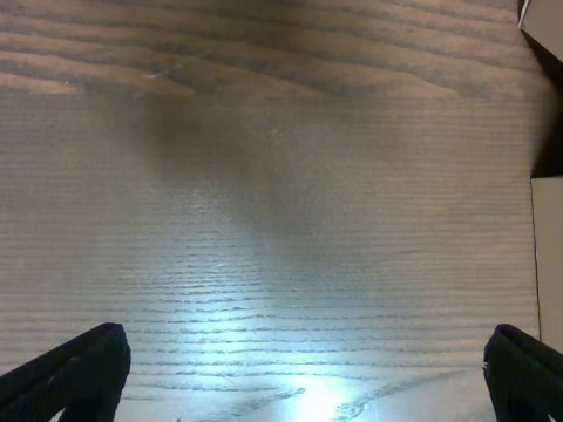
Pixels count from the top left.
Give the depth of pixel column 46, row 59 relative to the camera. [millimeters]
The depth is 211 mm.
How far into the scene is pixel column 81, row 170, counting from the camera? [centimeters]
That's 21.8 cm.
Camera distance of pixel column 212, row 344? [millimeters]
233 mm from the camera.
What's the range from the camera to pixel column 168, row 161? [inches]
I'd estimate 8.7 in.
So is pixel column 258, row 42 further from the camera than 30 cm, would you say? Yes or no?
No
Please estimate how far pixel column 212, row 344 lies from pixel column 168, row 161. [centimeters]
Approximately 11.2 cm.
